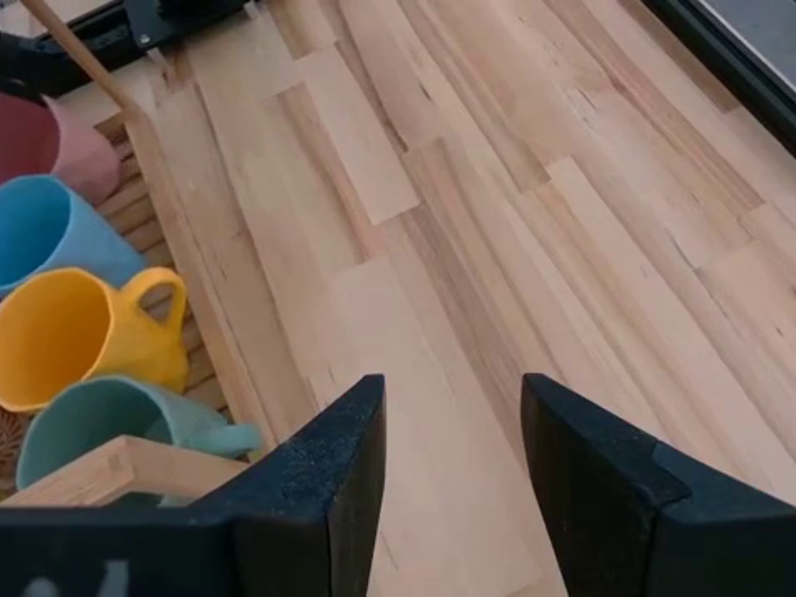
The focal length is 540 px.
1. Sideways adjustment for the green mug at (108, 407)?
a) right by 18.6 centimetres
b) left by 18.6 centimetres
b
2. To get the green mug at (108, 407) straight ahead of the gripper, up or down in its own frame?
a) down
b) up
a
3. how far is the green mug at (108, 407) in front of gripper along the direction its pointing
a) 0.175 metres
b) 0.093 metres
a
